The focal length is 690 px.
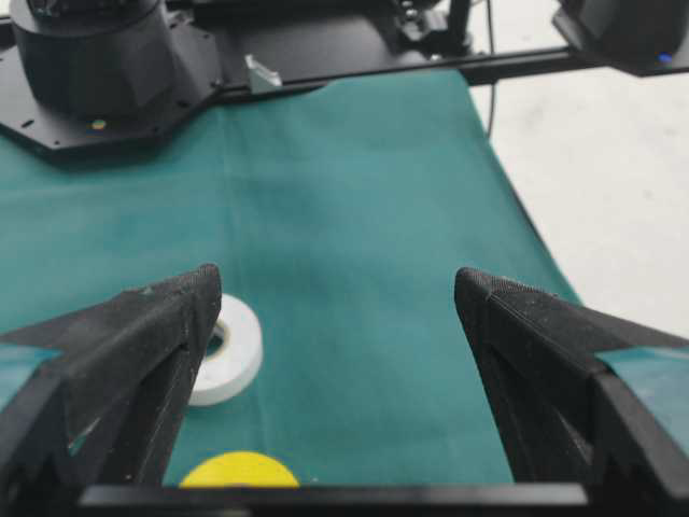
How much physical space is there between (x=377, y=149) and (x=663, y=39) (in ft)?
1.046

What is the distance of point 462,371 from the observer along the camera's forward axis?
1.499 ft

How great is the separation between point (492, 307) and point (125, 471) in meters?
0.076

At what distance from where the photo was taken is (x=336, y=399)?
1.446 feet

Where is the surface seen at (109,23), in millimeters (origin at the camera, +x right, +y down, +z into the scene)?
(-186, -185, 549)

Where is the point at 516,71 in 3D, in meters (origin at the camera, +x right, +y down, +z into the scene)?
(0.177, -0.184, 0.694)

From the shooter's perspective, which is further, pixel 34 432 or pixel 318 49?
pixel 318 49

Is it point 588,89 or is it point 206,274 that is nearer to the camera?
point 206,274

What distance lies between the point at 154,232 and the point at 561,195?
3.924 feet

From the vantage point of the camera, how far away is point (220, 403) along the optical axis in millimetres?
437

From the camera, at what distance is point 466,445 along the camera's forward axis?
0.421 m

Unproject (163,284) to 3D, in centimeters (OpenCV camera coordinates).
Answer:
(-3.7, 0.7, 14.3)

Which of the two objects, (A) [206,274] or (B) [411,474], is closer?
(A) [206,274]

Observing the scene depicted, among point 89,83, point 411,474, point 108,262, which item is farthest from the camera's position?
point 89,83

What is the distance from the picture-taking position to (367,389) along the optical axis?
445 millimetres

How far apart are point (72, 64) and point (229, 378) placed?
30.1 cm

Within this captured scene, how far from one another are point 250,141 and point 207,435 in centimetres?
28.0

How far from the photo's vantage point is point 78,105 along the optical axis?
57.7 cm

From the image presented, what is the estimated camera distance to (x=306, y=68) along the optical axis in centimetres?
69.0

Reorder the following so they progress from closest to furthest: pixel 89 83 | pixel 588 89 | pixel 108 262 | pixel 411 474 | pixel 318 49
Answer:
1. pixel 411 474
2. pixel 108 262
3. pixel 89 83
4. pixel 318 49
5. pixel 588 89

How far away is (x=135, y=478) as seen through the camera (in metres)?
0.122

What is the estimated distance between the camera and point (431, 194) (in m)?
0.571

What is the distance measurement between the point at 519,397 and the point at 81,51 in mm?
513
